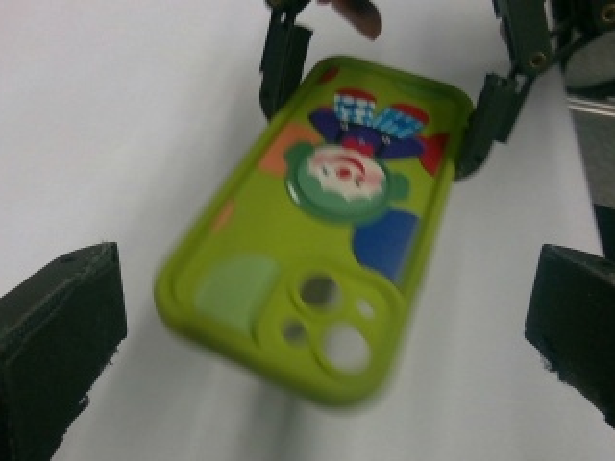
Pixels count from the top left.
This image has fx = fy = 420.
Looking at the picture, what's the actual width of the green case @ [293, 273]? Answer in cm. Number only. 7.1
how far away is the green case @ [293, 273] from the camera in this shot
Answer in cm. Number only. 12.6
